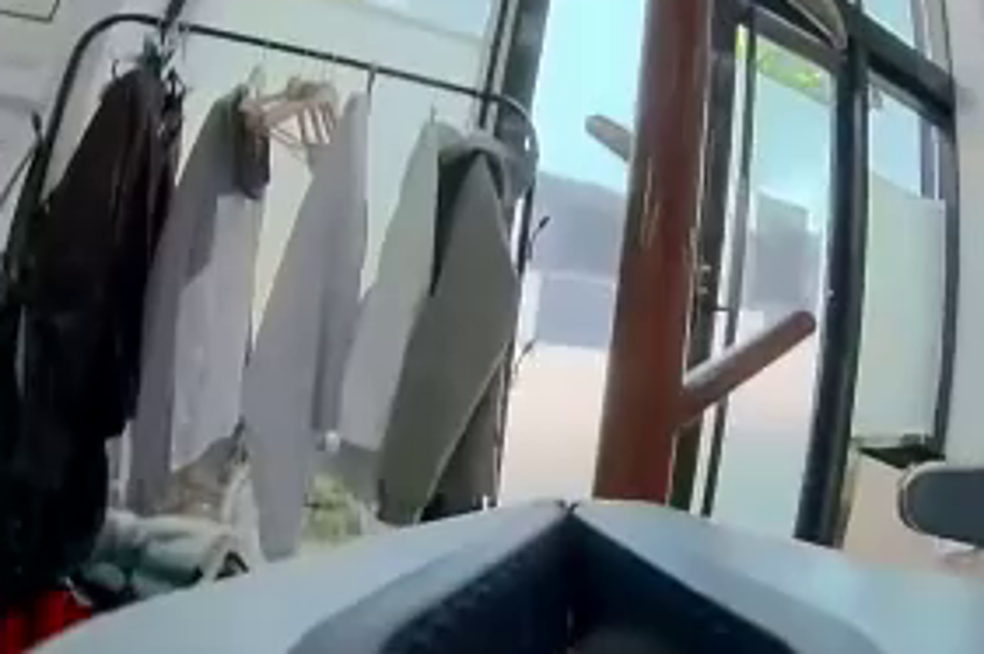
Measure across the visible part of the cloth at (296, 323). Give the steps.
Physical span ~ 13.5 cm
Edge pixels: (265, 318), (352, 333)
Span in pixels = sqrt((352 - 265)**2 + (333 - 318)**2) = 88 px
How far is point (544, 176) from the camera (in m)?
1.594
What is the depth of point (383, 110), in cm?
137.1
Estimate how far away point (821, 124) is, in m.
2.115
